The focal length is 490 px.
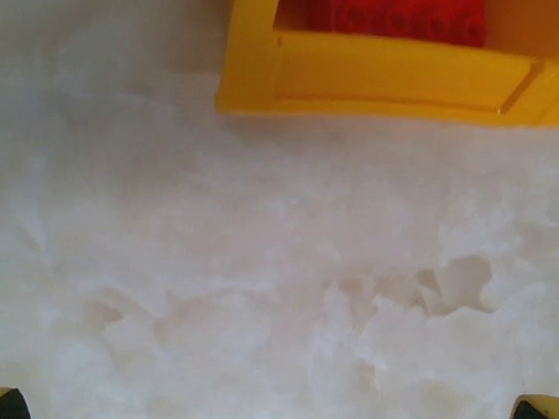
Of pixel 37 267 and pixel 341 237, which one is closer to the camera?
pixel 37 267

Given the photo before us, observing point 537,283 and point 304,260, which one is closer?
point 304,260

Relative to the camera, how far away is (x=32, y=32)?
15.7 centimetres

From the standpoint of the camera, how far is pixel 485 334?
22.3 centimetres

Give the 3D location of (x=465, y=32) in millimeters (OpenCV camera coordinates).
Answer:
(69, -66, 186)

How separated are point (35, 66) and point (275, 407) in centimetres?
15.1

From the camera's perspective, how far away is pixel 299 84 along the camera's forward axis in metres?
0.151

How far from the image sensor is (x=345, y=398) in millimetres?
200

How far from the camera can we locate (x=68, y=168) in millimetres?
162

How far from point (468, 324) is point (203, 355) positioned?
121mm

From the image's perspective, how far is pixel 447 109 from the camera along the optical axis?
0.568 ft

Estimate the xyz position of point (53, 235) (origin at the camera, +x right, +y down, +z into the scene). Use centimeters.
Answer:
(-7.6, 0.9, 16.1)

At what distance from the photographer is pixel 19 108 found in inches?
6.16

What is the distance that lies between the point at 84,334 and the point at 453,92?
0.152m

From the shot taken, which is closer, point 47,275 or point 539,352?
point 47,275

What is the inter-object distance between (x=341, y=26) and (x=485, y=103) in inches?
2.28

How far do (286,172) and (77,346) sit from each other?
9.8 centimetres

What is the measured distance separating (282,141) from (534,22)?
98 mm

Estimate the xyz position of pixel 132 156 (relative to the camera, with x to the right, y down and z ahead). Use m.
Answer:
(-0.051, -0.018, 0.169)

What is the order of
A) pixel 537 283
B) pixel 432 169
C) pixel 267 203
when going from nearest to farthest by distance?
pixel 267 203 < pixel 432 169 < pixel 537 283

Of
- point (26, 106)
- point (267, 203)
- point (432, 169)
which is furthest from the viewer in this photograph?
point (432, 169)

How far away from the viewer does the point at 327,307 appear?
196 millimetres

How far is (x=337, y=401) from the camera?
0.651ft
